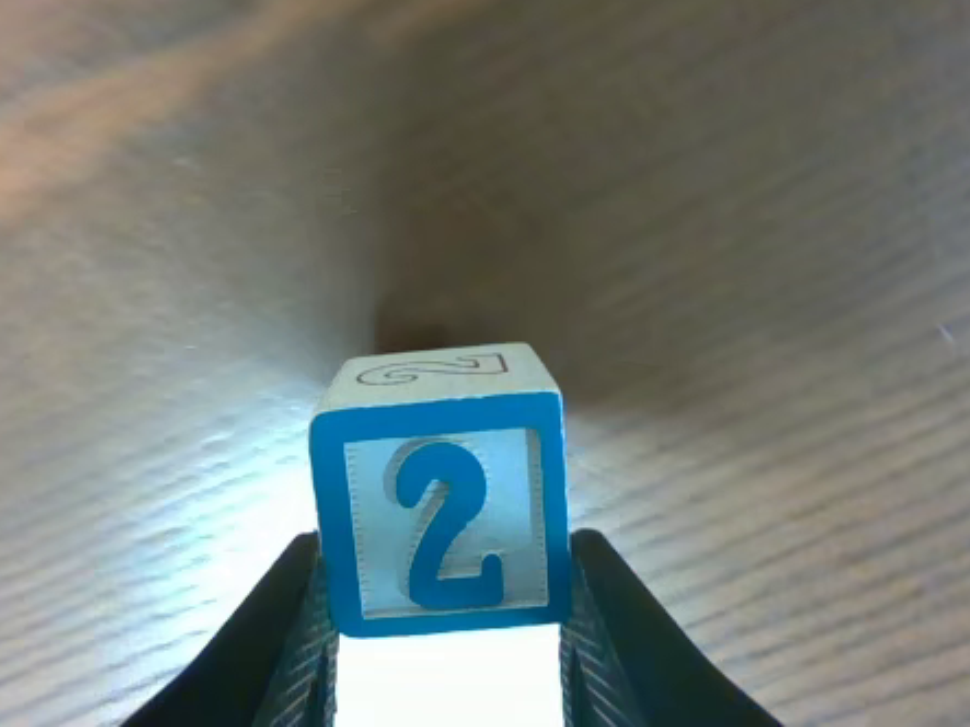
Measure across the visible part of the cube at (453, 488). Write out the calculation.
True size ≈ 2.9 cm
Endpoints: (316, 500), (563, 480)
Apparent size = √((563 - 316)² + (500 - 480)²) = 248 px
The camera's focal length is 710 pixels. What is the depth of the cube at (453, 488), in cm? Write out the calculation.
Distance = focal length × true size / apparent size = 710 × 2.9 / 248 = 8.3 cm
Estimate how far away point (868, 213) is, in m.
0.11
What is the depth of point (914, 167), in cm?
11.0
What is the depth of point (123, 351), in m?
0.12
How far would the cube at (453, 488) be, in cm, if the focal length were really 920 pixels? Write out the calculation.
Distance = focal length × true size / apparent size = 920 × 2.9 / 248 = 10.8 cm
